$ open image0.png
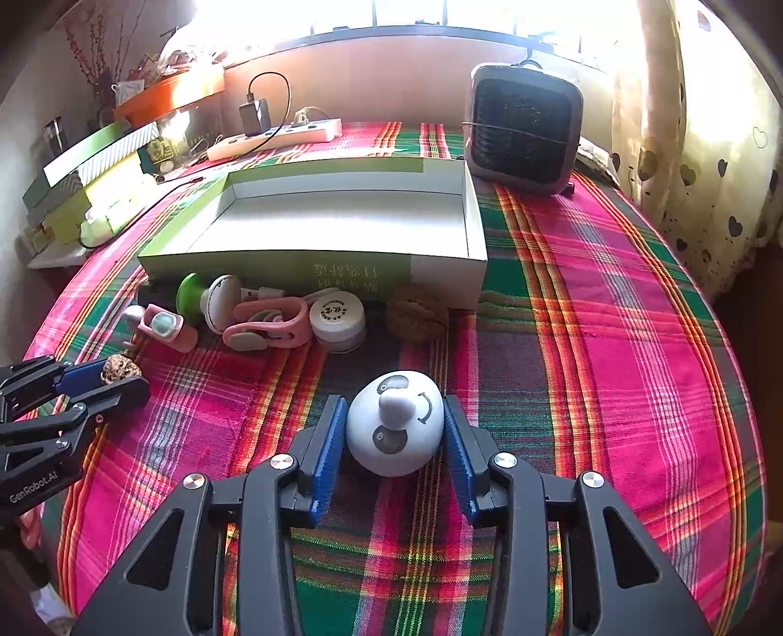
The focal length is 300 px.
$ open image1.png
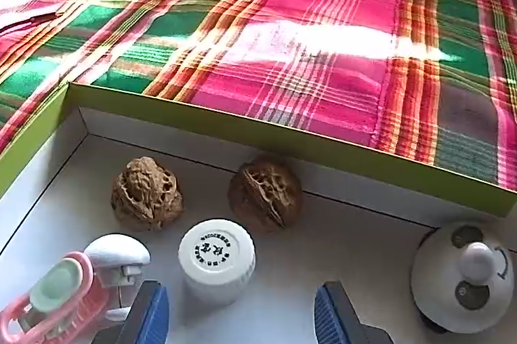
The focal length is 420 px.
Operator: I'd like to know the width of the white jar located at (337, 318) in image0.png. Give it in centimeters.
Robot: 2.6 cm
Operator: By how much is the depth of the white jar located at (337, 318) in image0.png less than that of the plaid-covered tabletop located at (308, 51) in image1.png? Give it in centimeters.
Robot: 10.0 cm
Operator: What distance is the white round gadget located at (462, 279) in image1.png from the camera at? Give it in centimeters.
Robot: 12.9 cm
